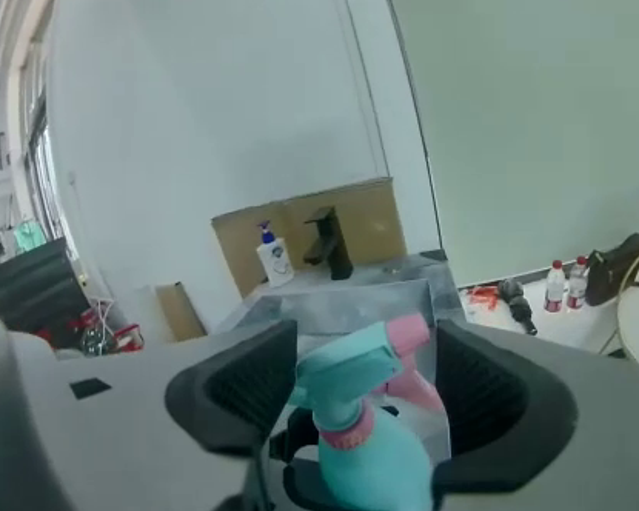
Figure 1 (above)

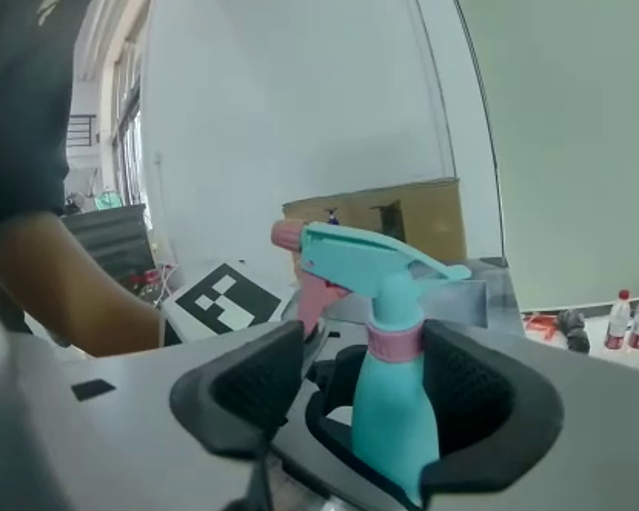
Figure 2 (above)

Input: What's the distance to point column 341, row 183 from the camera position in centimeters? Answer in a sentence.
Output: That's 69.8 cm.
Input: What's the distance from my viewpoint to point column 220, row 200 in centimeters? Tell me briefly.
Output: 110.9 cm from the camera.
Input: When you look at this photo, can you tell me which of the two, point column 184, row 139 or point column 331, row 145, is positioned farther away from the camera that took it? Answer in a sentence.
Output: Point column 184, row 139, it's more distant.
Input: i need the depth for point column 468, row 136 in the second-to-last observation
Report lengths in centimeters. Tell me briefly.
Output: Somewhere near 56.0 cm.
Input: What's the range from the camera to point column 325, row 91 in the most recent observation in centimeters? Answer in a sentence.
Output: It's about 62.6 cm away.
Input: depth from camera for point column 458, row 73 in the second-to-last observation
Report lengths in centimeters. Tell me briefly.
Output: Depth: 48.1 cm.
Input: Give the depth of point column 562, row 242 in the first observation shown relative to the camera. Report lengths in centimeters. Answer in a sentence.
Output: That's 58.9 cm.
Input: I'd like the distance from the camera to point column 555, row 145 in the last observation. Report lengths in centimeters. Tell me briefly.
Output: Depth: 41.7 cm.
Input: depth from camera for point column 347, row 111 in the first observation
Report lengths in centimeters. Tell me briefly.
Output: Looks like 50.6 cm.
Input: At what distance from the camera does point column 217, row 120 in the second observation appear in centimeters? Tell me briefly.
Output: Around 97.9 cm.
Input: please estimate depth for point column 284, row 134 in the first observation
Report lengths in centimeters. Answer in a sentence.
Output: It's roughly 58.8 cm from the lens.
